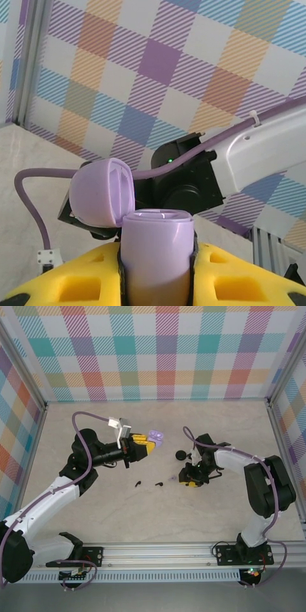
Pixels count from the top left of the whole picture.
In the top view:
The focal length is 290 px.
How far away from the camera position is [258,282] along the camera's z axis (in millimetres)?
67

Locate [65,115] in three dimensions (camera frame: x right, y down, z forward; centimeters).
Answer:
(-25.3, -10.8, 83.1)

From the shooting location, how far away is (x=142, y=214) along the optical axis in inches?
3.25

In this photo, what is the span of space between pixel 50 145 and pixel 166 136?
31.1 centimetres

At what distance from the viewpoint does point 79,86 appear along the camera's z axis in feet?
2.583

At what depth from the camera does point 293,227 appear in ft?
2.440

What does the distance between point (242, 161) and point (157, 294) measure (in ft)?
0.761

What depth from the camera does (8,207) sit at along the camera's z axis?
53.1 cm

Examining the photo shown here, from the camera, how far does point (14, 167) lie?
0.637 meters

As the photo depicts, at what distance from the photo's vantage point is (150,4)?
0.666 m

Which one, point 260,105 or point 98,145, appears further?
point 98,145

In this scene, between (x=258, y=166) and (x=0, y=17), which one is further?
(x=0, y=17)

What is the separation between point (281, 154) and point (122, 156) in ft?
1.897

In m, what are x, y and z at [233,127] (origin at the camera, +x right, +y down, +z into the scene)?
(0.083, -0.026, 0.295)

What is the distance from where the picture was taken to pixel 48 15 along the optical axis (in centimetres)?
74.1

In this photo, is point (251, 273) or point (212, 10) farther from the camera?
point (212, 10)

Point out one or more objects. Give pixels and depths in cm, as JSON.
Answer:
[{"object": "rounded lilac charging case", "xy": [156, 263], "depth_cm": 7.1}]

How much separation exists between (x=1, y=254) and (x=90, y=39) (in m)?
0.538
